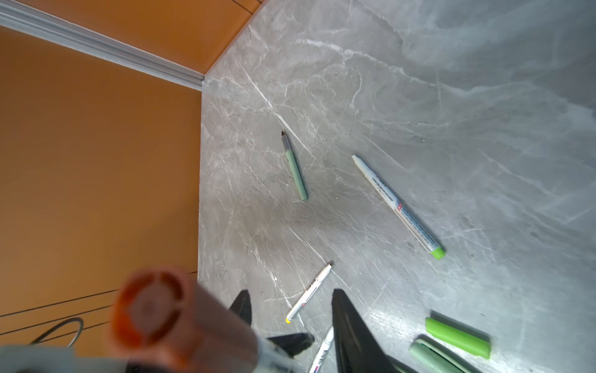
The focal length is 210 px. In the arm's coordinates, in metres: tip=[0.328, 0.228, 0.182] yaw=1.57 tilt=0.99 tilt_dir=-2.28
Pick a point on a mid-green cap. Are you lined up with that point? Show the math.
Mid-green cap: pixel (470, 343)
Spot straight below the gripper: (419, 252)
Error right in the image ≈ 0.035 m
Error up in the image ≈ -0.059 m
Image right, in the arm's axes = (cos(yaw), sin(yaw)) = (cos(1.57), sin(1.57)) = (0.001, 1.000)
Image up, in the arm's axes = (-sin(yaw), cos(yaw)) = (-1.000, 0.001)
Move = error right × image right + error up × image up = 0.035 × (0.001, 1.000) + (-0.059) × (-1.000, 0.001) = (0.059, 0.035) m
Goal = tip + move = (0.328, 0.228) + (0.059, 0.035) = (0.387, 0.263) m
Distance to move = √(0.059² + 0.035²) = 0.069 m
Lined up (within 0.02 m)? 0.069 ≥ 0.02, so no
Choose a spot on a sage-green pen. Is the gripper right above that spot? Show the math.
Sage-green pen: pixel (290, 158)
Spot straight below the gripper: (419, 252)
Error right in the image ≈ -0.172 m
Error up in the image ≈ 0.111 m
Image right, in the arm's axes = (cos(yaw), sin(yaw)) = (cos(1.57), sin(1.57)) = (0.001, 1.000)
Image up, in the arm's axes = (-sin(yaw), cos(yaw)) = (-1.000, 0.001)
Move = error right × image right + error up × image up = -0.172 × (0.001, 1.000) + 0.111 × (-1.000, 0.001) = (-0.111, -0.172) m
Goal = tip + move = (0.328, 0.228) + (-0.111, -0.172) = (0.217, 0.056) m
Distance to move = √((-0.111)² + (-0.172)²) = 0.205 m
Lined up (within 0.02 m)? 0.205 ≥ 0.02, so no
